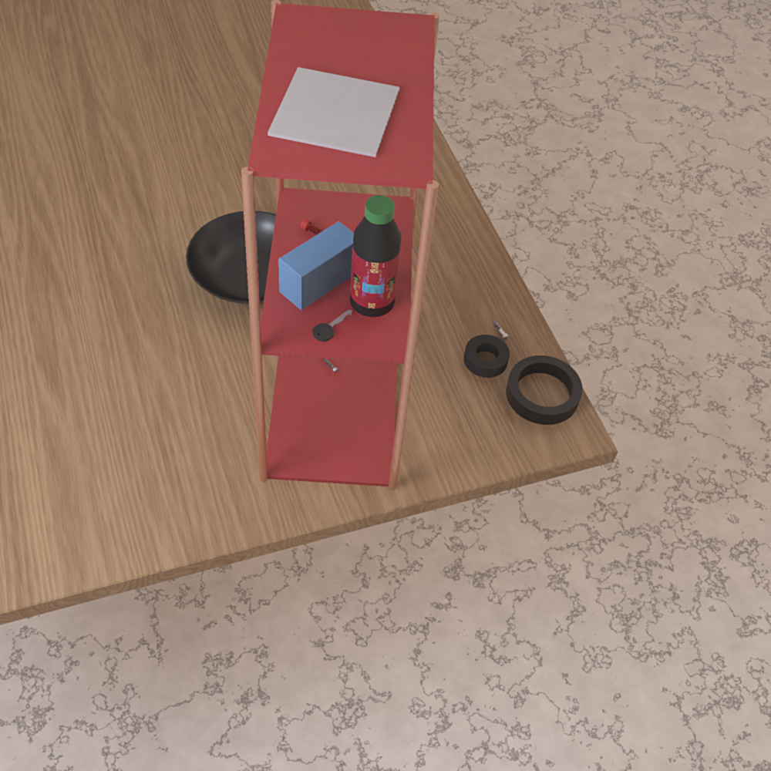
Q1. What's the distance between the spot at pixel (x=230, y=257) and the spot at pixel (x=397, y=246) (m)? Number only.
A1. 0.5

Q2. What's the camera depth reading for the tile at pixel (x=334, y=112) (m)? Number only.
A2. 1.0

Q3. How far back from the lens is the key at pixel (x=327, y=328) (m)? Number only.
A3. 1.2

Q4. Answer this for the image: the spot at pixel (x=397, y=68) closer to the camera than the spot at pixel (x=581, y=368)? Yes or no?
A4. yes

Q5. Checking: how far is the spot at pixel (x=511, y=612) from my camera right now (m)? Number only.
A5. 2.2

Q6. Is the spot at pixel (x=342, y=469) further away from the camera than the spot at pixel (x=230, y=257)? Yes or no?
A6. no

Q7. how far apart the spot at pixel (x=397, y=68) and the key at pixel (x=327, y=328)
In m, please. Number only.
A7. 0.3

